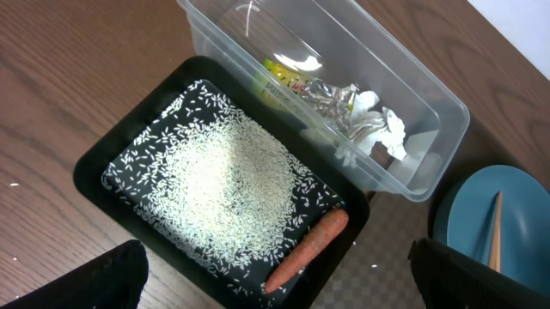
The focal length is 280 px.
Hit the black tray at 94,163 sideways toward the farthest side edge of the frame. Which way is that, right or left?
[1] left
[2] right
-> 2
Of right or left, which half of the picture lacks the part of the black tray at 94,163?
[1] left
[2] right
-> 2
